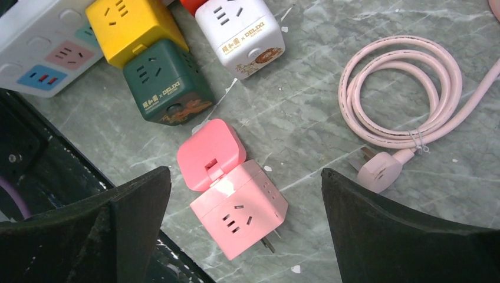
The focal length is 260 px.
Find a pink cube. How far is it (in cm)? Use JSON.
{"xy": [239, 209], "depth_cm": 20.9}
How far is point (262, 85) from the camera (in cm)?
26.4
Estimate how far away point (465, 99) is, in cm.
22.8
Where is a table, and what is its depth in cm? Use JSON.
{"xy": [318, 124], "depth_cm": 25.4}
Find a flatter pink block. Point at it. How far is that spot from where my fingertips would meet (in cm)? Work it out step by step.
Where the fingertips would meet: at (244, 172), depth ≈ 14.9 cm
Flatter pink block: at (211, 154), depth ≈ 24.6 cm
Ahead = object depth − fingertip depth = 24.6 − 14.9 = 9.7 cm
Right of the fingertips ≈ -3.6 cm
Down from the fingertips ≈ -0.5 cm
Total distance = √(ahead² + right² + down²) = √(9.7² + (-3.6)² + (-0.5)²) = 10.4 cm
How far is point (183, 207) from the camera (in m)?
0.284
